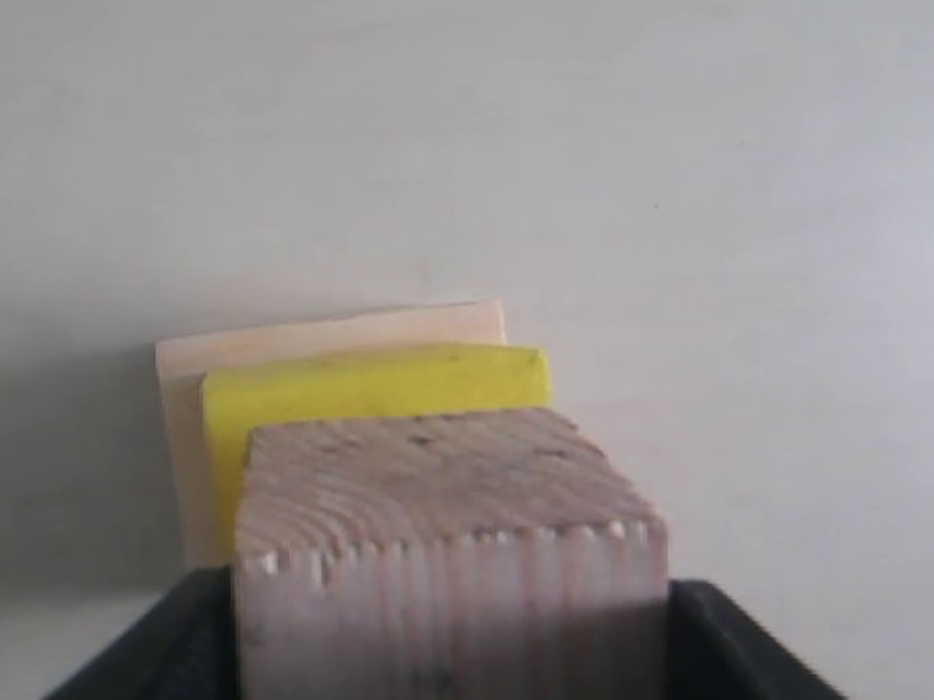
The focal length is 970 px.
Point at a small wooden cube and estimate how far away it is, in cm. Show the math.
Pixel: (452, 574)
Edge pixels: (243, 656), (663, 656)
Span in pixels = 663 - 243 = 420 px
Actual span ≈ 4.6 cm
Depth = focal length · actual span / span in pixels = 970 · 4.6 / 420 = 10.6 cm
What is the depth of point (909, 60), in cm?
34.5
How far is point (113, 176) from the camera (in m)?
0.283
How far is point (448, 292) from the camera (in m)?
0.309
